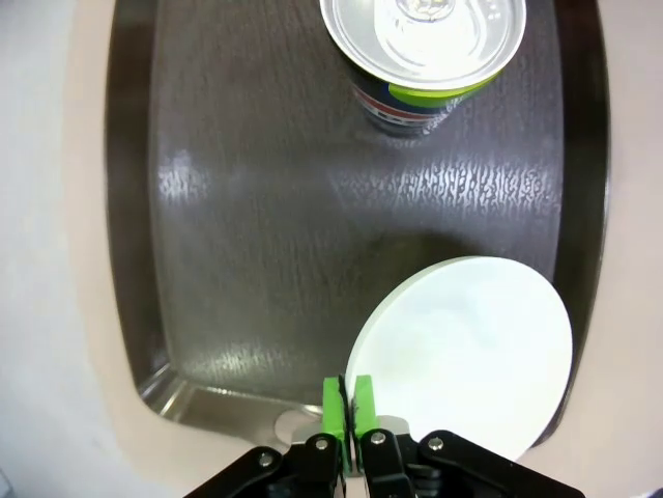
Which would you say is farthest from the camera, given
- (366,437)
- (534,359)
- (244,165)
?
(244,165)

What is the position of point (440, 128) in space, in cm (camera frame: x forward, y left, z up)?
(19.1, -6.4, 7.0)

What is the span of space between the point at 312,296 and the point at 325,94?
0.371ft

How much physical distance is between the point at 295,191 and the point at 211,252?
6.2 cm

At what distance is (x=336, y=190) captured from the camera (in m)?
0.203

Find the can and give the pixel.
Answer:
(424, 53)

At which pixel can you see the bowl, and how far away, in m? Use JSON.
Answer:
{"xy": [461, 354], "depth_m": 0.154}

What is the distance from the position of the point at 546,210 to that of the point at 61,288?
1.137 ft

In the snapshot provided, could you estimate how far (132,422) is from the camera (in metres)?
0.255

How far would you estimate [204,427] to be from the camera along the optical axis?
0.241 meters

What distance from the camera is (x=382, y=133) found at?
0.639 feet

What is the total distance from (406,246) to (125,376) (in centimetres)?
22.1

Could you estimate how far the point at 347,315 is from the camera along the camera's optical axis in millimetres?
218

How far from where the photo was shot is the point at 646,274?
196 millimetres

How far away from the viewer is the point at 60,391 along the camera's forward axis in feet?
0.874

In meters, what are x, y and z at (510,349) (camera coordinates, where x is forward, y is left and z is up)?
(0.150, -0.083, -0.041)

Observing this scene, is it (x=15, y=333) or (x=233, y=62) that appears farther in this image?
(x=15, y=333)

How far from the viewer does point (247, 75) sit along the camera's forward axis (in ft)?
0.627

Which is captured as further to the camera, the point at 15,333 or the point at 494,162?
the point at 15,333
